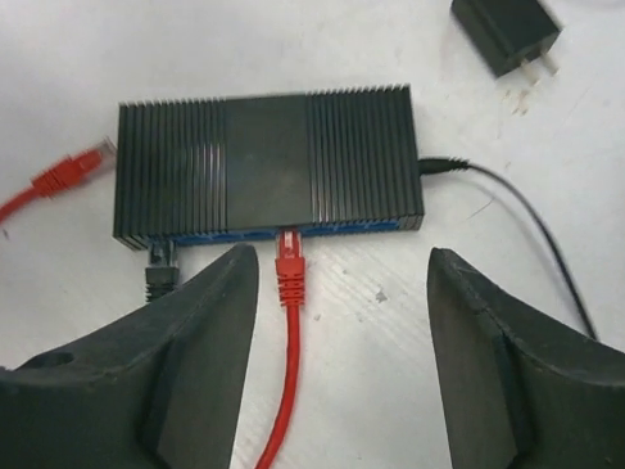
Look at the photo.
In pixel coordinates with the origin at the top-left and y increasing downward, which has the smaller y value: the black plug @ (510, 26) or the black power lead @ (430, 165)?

the black plug

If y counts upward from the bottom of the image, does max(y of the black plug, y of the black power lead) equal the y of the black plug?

yes

